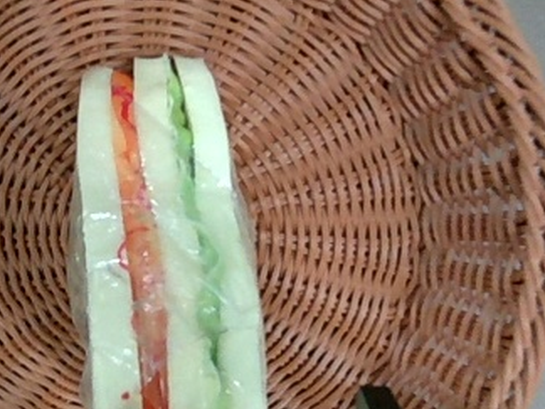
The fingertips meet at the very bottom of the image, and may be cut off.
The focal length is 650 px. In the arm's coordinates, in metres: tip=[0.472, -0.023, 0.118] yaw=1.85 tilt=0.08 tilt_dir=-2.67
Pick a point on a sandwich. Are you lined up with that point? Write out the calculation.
Sandwich: pixel (165, 305)
Spot straight below the gripper: (170, 399)
Error right in the picture ~ -0.002 m
Error up in the picture ~ 0.019 m
Picture right, in the arm's axes = (cos(yaw), sin(yaw)) = (cos(1.85), sin(1.85)) = (-0.276, 0.961)
Picture up, in the arm's axes = (-sin(yaw), cos(yaw)) = (-0.961, -0.276)
Move = error right * picture right + error up * picture up = -0.002 * (-0.276, 0.961) + 0.019 * (-0.961, -0.276) = (-0.018, -0.007) m
Target = tip + move = (0.472, -0.023) + (-0.018, -0.007) = (0.454, -0.030) m
Distance to move = sqrt((-0.018)**2 + (-0.007)**2) = 0.019 m
Lined up (within 0.02 m)? 0.019 < 0.02, so yes
